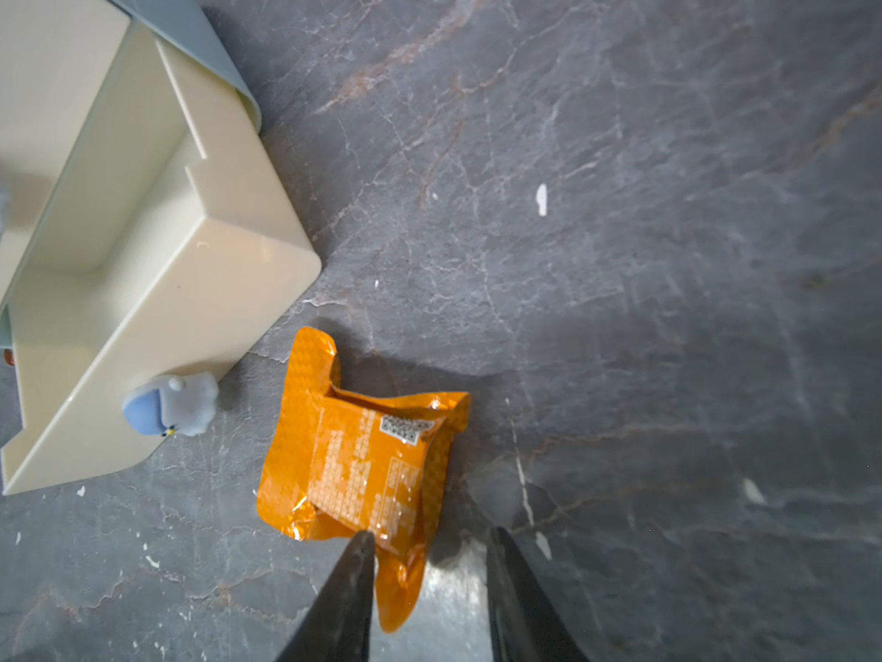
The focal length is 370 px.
Tell me how to nudge the arm so it's aiming right at the bottom drawer seen at (232,275). Answer in inches.
Answer:
Left 2.7 inches, up 1.9 inches.
How far forward until the jaws are level with the bottom drawer seen at (232,275) (inches)?
Answer:
Roughly 2.2 inches.
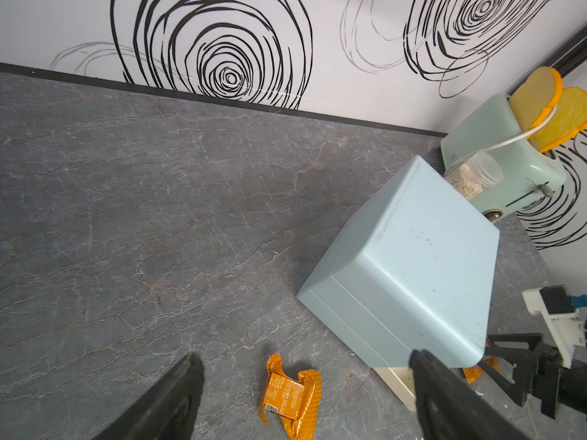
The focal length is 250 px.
How far forward until the jaws are level with the pale-blue drawer chest seen at (407,267) (inches)?
Answer:
Roughly 4.4 inches.
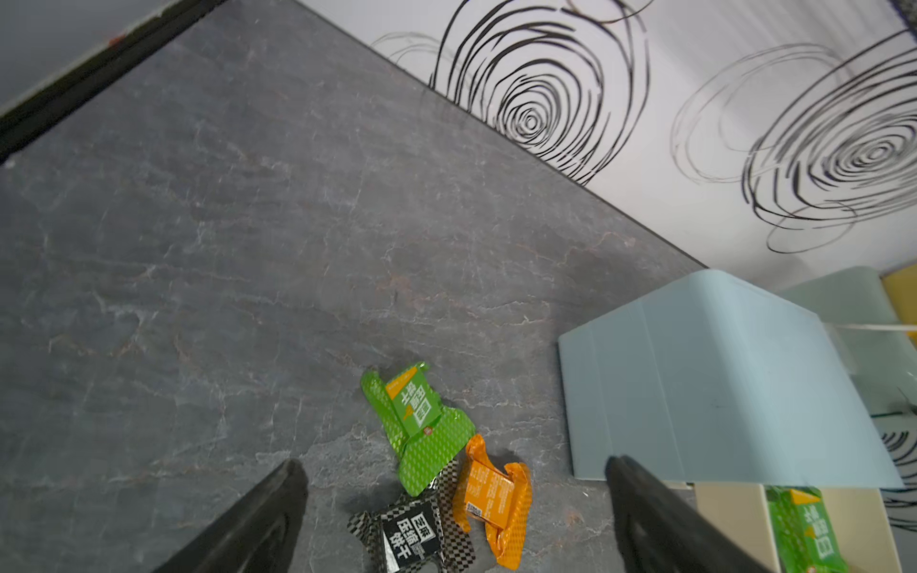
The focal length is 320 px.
How far forward until the jaws are level with the green cookie seen at (416,421) (inches)?
Answer:
Roughly 4.4 inches.
